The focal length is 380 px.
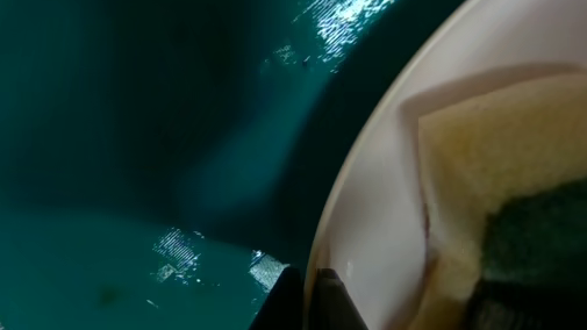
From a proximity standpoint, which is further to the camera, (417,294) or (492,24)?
(417,294)

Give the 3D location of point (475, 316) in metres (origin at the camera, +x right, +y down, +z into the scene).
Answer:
(0.053, 0.044, 0.108)

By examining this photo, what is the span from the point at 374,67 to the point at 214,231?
0.189ft

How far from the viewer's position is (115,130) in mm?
87

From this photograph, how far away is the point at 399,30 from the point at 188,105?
5.1 centimetres

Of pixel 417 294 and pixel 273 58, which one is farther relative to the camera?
pixel 417 294

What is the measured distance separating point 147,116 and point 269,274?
5.3cm

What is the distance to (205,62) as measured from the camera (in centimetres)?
8.3

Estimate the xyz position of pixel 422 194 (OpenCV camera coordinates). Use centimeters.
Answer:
(3.4, 0.8, 9.8)

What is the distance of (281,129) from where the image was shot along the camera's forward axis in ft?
0.294

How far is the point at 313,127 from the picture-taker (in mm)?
91

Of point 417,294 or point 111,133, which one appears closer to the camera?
point 111,133

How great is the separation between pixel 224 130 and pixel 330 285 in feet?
0.139

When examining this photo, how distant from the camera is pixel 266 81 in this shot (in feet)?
0.278

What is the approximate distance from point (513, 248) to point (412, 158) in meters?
0.044

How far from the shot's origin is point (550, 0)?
0.085 m

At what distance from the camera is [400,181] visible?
9.6cm

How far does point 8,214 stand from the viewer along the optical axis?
9.1 cm

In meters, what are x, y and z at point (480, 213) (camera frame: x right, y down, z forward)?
(0.052, 0.013, 0.103)

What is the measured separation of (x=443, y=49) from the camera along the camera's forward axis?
0.284 ft
